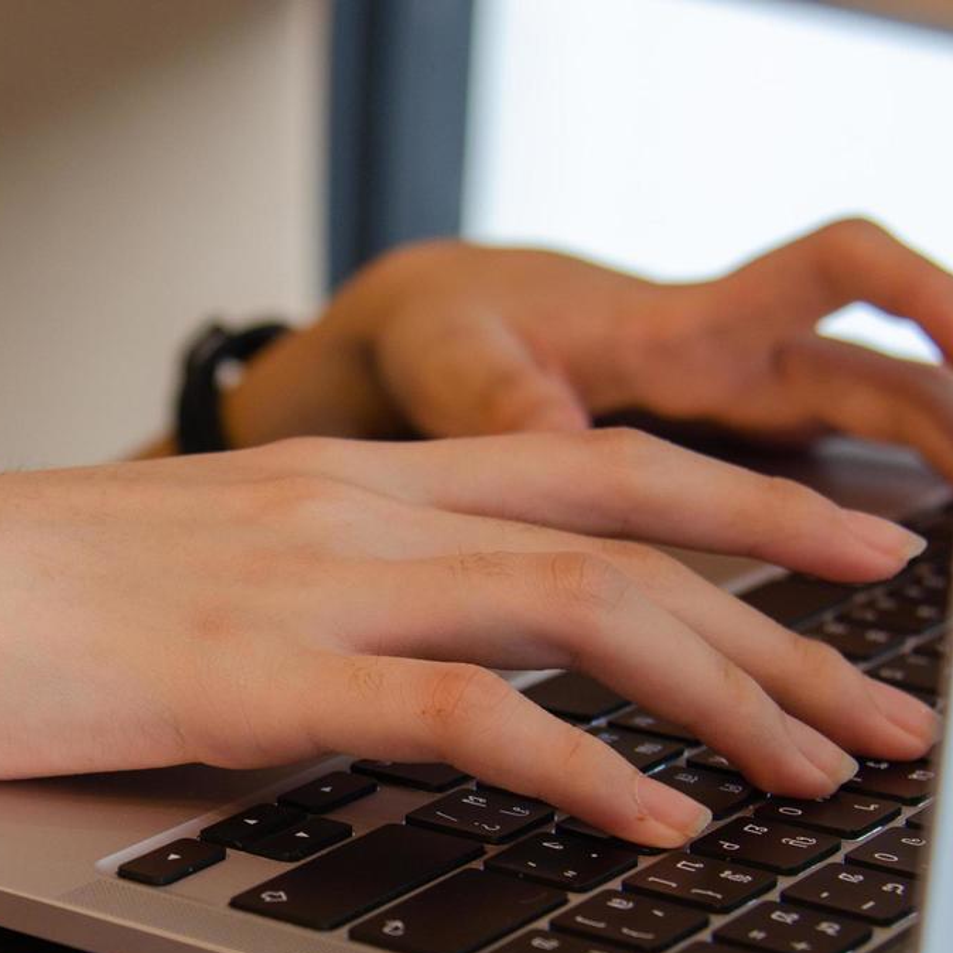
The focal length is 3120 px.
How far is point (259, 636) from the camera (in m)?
0.444
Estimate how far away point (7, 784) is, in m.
0.448
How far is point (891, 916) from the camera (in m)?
0.391
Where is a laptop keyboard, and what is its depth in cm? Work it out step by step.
Pixel: (632, 907)
Edges: (125, 875), (922, 819)
Size in pixels = sqrt((922 - 125)**2 + (875 - 819)**2) = 799 px
Real size ~ 10.4 cm
Distance from the camera = focal length * real size / size in pixels = 3120 * 10.4 / 799 = 40.6 cm
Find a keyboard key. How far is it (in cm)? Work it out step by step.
Pixel: (357, 878)
Edges: (231, 907), (474, 842)
Size in pixels = sqrt((474 - 231)**2 + (907 - 842)**2) = 252 px
Real size ~ 3.3 cm
Distance from the camera = focal length * real size / size in pixels = 3120 * 3.3 / 252 = 40.9 cm
